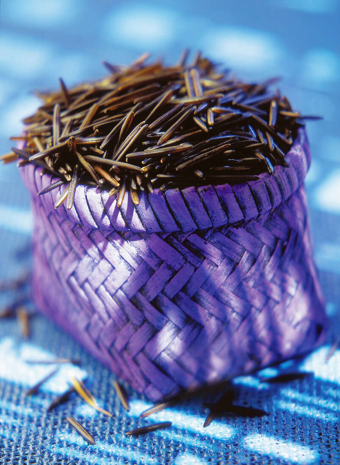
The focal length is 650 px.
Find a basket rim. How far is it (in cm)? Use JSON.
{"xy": [178, 199], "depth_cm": 12.8}
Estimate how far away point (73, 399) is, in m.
0.15
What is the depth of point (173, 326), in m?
0.14
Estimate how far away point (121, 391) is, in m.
0.15
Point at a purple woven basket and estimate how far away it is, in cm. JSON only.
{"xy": [181, 277], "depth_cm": 13.8}
